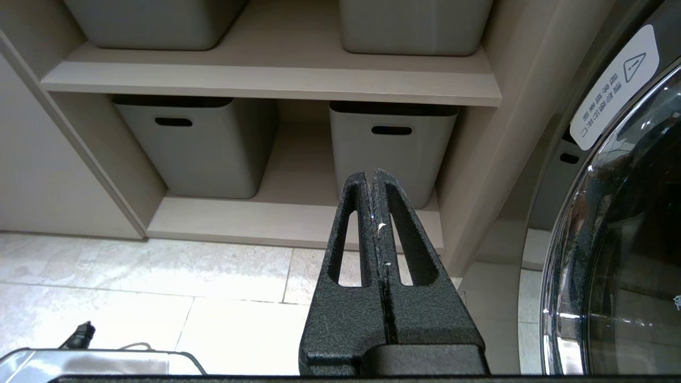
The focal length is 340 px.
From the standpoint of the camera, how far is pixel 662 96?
0.245m

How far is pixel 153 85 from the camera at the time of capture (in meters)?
0.537

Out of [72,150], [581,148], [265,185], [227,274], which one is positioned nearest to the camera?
[581,148]

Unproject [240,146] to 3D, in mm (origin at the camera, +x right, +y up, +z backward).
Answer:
(-223, 104, -762)

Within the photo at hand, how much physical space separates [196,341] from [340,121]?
0.532 meters

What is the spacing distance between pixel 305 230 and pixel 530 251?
550 mm

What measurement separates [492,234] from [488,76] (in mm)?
273

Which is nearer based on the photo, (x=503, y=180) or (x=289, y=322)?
(x=503, y=180)

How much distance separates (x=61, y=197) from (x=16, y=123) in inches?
7.95

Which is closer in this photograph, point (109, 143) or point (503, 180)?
point (503, 180)

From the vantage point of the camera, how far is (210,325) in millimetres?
720

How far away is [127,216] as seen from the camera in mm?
775

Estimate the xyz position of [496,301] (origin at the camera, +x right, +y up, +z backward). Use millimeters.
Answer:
(253, -177, -560)

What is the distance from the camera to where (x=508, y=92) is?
0.493 m

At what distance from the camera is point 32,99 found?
1.777 feet

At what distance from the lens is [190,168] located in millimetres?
810

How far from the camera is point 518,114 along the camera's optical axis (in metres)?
0.473

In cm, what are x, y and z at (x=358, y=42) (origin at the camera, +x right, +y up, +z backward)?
(2.8, 25.0, -57.3)

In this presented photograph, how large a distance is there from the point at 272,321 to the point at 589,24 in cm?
71.0

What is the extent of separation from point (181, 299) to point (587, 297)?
740mm

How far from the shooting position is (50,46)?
0.551 m

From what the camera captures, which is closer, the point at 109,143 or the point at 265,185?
the point at 109,143

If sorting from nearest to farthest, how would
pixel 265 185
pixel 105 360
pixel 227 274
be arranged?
pixel 105 360 → pixel 227 274 → pixel 265 185
